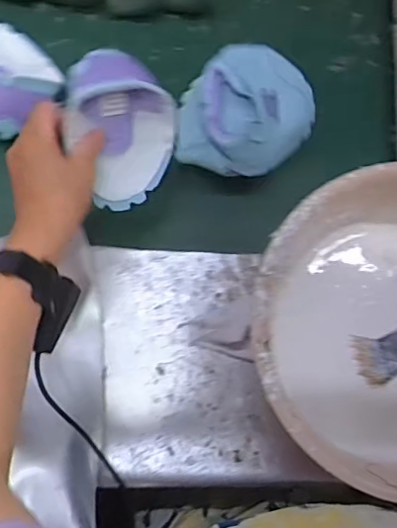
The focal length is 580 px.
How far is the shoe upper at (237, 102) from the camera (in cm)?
64.2
